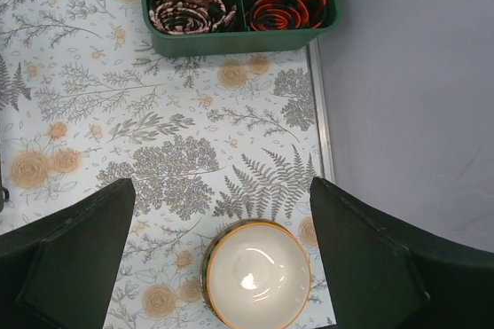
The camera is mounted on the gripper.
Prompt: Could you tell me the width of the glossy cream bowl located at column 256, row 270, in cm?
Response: The glossy cream bowl located at column 256, row 270 is approximately 11.8 cm in width.

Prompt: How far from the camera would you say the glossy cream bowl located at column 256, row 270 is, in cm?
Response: The distance from the camera to the glossy cream bowl located at column 256, row 270 is 40.0 cm.

